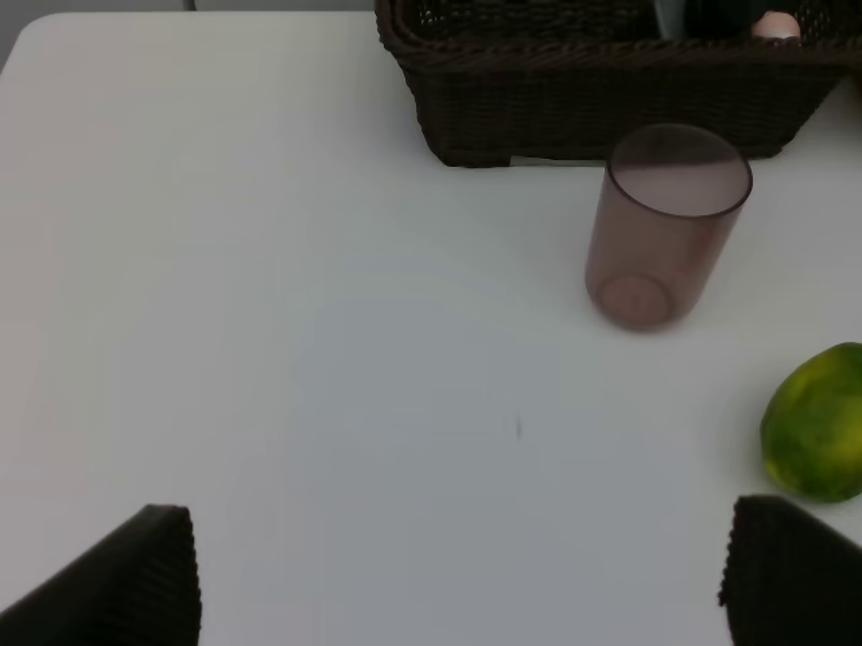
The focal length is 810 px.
To touch the pink-mauve cup and then the green fruit at x=818, y=421, should the gripper travel to the right or left? right
Seen from the camera, does reaching the green fruit at x=818, y=421 from its right put the hand between the pink-mauve cup and the green fruit at x=818, y=421? no
